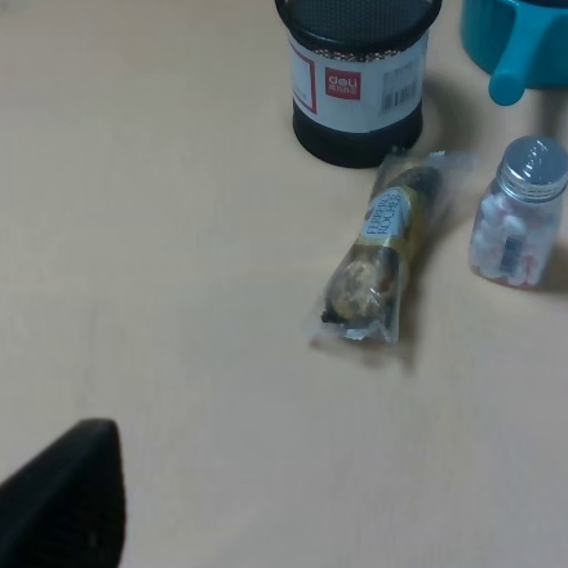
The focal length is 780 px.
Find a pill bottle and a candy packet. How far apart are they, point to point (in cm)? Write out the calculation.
Pill bottle: pixel (519, 230), depth ≈ 38.6 cm
Candy packet: pixel (381, 253), depth ≈ 39.6 cm
Gap across the image ≈ 6.8 cm
Depth gap = 39.6 - 38.6 = 1.0 cm
Straight-line distance = √(gap across the image² + depth gap²) = √(6.8² + 1.0²) = 6.9 cm
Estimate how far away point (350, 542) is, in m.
0.354
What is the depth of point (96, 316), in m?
0.427
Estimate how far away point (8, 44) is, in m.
0.560
